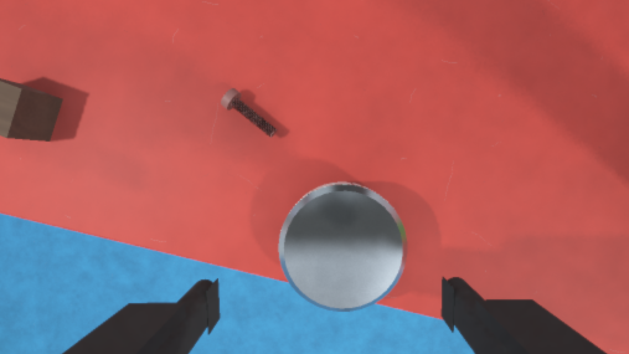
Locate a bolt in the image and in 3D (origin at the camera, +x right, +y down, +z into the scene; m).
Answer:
[246,111], at (-0.048, -0.046, 0.239)

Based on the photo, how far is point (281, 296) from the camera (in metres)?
1.17

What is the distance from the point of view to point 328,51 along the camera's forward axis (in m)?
0.24

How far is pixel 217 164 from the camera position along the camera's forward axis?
0.25 meters

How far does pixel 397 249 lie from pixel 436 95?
0.380 feet

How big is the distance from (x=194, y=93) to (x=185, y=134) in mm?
31

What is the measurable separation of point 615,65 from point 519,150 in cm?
9.2

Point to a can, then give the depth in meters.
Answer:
(343, 247), 0.215 meters

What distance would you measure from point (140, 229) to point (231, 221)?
69 mm

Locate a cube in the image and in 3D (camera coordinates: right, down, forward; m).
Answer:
(9, 108), at (-0.195, -0.043, 0.224)

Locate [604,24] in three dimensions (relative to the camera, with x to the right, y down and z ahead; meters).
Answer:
(0.210, -0.110, 0.235)

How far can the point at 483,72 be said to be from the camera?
0.24 metres

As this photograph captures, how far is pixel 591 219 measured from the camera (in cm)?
24.0

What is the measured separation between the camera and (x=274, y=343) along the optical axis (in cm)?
117.6

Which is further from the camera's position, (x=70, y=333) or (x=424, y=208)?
(x=70, y=333)

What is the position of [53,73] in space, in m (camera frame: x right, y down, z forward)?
(-0.191, -0.075, 0.256)

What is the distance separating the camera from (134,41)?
25.2 centimetres

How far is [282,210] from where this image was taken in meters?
0.25
